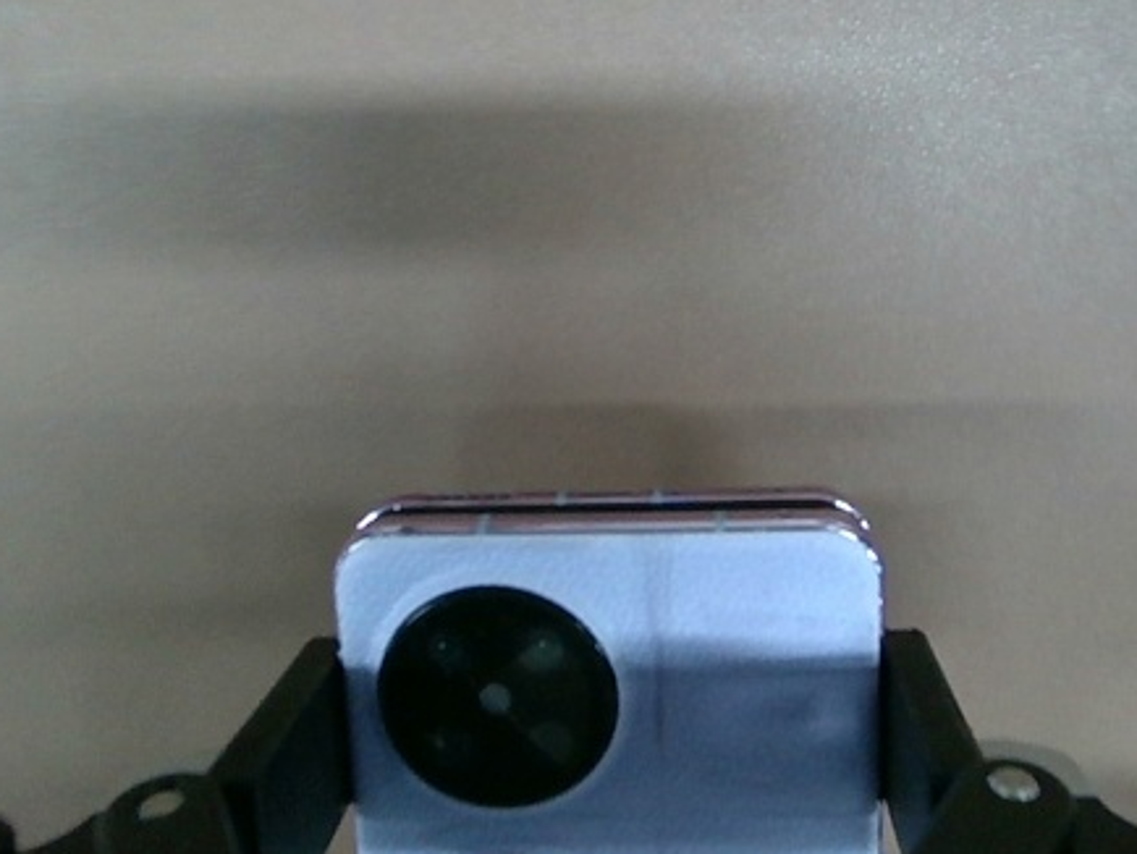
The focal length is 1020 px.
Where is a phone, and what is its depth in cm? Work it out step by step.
Position in the image: (611, 695)
Edge pixels: (349, 704), (876, 704)
Size in the image = 876 - 349 = 527 px
Physical size ≈ 7.2 cm
Depth = focal length * physical size / size in the image = 1020 * 7.2 / 527 = 13.9 cm
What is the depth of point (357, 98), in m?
0.195
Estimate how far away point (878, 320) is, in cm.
20.0
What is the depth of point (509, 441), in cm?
20.5
